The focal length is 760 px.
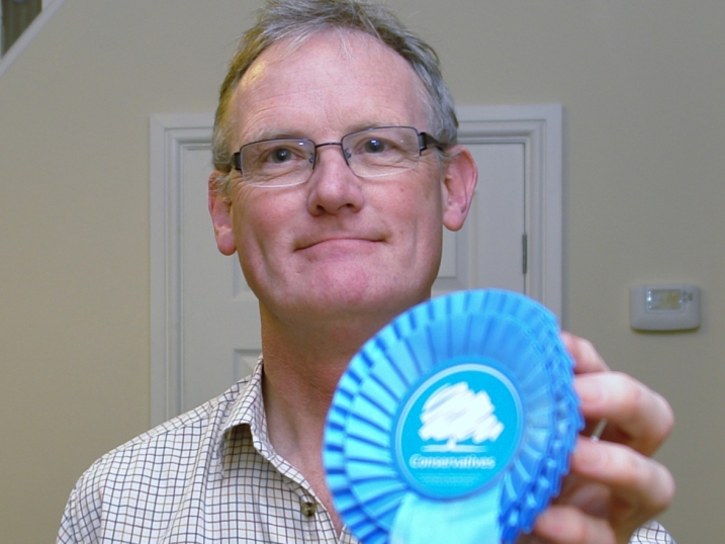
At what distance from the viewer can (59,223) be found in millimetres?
2374

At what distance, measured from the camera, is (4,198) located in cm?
240

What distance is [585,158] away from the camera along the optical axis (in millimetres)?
2233

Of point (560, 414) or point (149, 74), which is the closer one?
point (560, 414)

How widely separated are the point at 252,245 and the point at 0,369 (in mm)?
1854

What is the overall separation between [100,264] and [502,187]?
1255 millimetres

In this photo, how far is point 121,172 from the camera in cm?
236

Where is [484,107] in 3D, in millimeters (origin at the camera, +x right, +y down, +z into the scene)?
(361, -485, 2251)

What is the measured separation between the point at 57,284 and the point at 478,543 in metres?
2.14

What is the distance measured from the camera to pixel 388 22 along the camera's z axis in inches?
38.2

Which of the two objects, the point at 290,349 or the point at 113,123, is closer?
the point at 290,349

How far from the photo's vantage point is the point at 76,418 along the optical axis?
2.36 metres

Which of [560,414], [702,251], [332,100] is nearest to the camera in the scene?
[560,414]

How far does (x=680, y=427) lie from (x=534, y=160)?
87cm

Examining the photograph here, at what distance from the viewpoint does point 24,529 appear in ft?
7.77

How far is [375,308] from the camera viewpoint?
2.73 ft

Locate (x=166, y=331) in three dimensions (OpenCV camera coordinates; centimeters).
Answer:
(-60, 18, 234)

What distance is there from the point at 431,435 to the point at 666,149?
1948 mm

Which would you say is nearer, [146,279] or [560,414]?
[560,414]

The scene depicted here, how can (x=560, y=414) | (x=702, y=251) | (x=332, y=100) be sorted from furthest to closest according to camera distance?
(x=702, y=251), (x=332, y=100), (x=560, y=414)

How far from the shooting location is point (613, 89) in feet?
7.32

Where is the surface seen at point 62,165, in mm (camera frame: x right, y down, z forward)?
(-941, -334, 2380)

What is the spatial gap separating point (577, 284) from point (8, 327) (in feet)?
5.77
